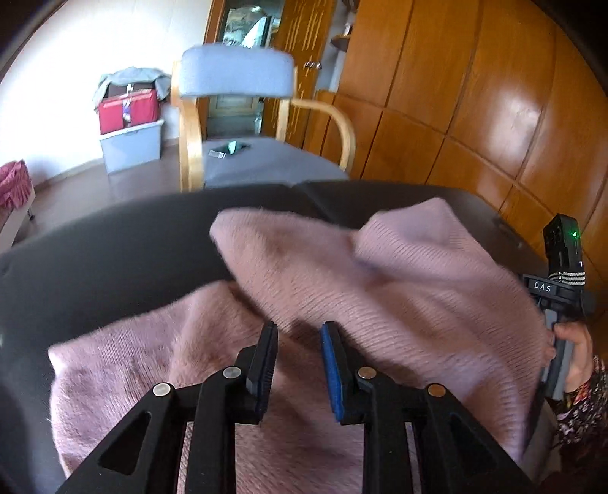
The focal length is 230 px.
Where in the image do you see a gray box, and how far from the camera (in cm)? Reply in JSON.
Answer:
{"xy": [131, 146], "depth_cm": 136.7}

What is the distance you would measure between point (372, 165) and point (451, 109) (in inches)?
22.28

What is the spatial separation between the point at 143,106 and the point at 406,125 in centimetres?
184.4

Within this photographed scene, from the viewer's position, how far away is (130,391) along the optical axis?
0.11m

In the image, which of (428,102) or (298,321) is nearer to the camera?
(298,321)

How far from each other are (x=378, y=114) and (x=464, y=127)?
1.598 ft

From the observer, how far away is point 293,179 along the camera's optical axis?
1.911 feet

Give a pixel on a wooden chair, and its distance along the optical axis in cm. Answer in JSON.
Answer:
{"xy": [236, 76], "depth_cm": 64.0}

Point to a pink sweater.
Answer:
[298,393]

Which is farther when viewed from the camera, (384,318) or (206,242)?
(206,242)

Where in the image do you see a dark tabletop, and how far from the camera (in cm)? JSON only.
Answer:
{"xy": [114, 243], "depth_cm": 20.8}

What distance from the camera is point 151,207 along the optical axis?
0.26 meters

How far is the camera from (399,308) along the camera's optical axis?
13.0cm

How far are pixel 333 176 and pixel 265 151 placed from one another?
0.848ft

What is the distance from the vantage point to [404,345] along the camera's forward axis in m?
0.10

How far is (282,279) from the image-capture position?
0.474ft

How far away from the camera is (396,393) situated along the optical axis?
66mm

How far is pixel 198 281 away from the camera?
202 mm

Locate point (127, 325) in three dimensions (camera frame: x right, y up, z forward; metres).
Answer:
(-0.139, -0.049, 0.146)

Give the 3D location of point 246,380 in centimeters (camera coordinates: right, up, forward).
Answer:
(-2.0, -4.3, 7.7)

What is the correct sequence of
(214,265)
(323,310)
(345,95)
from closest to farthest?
(323,310) < (214,265) < (345,95)

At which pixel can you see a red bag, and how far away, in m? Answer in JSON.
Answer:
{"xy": [127, 110], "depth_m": 1.124}
